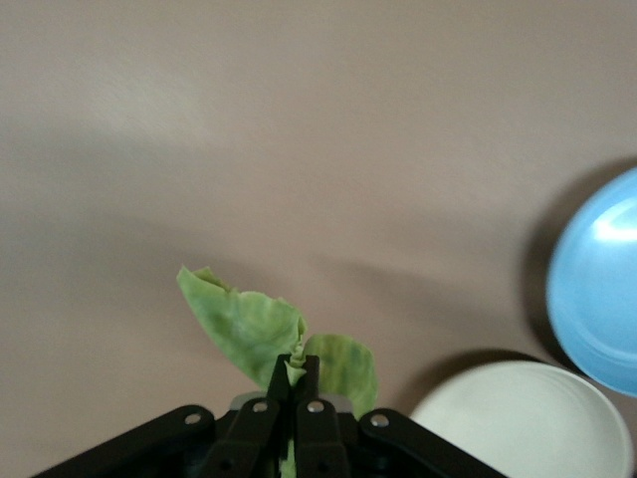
Question: Looking at this photo, what's the depth of the blue plate at x=597, y=289 in meters? Format: JSON
Answer: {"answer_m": 0.317}

Question: Along the viewing direction, how far away is the green lettuce at x=250, y=323 in meters? Format: JSON
Answer: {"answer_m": 0.153}

Question: Could you estimate how far the beige plate at x=518, y=423 is from the camera in meters? Format: JSON
Answer: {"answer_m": 0.346}

Question: How much distance separates the camera from the point at x=215, y=436 in meters? Format: JSON
Answer: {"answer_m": 0.111}

Question: I'd like the distance from the camera to the point at x=308, y=355. I need it in meters. Format: JSON
Answer: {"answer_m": 0.159}

Question: Which one's further back, the point at x=132, y=48 or the point at x=242, y=355? Format: JSON
Answer: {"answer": "point at x=132, y=48"}

